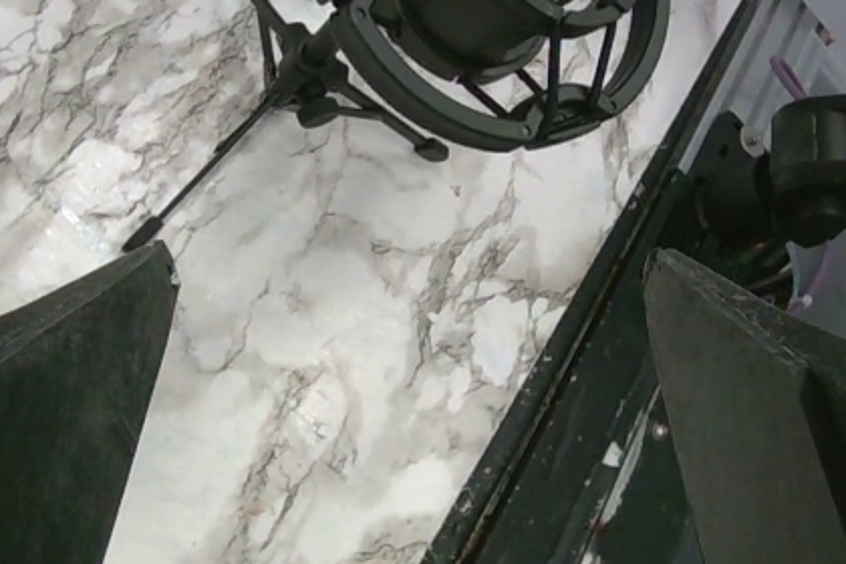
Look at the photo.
Q1. How far to go forward till I'm level with the stand near (307, 79)? (in inches) Just the number.
A1. 8.2

Q2. how much left or right till im lined up with the stand near (307, 79)
(in inches) Just the number. Use signs: + is left.
A2. 2.4

